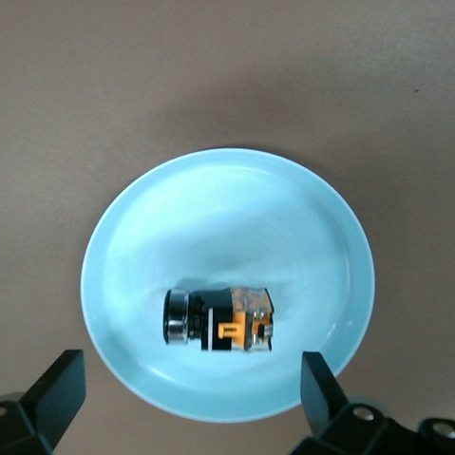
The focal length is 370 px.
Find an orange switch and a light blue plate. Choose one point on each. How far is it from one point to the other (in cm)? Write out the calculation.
Orange switch: at (219, 320), depth ≈ 21.8 cm
Light blue plate: at (221, 204), depth ≈ 23.0 cm
Difference across the image ≈ 6.9 cm
Depth difference = 23.0 - 21.8 = 1.2 cm
Straight-line distance = √(difference across the image² + depth difference²) = √(6.9² + 1.2²) = 7.0 cm
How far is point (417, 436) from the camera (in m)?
0.100
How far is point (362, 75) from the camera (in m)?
0.221
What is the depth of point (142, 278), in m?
0.243
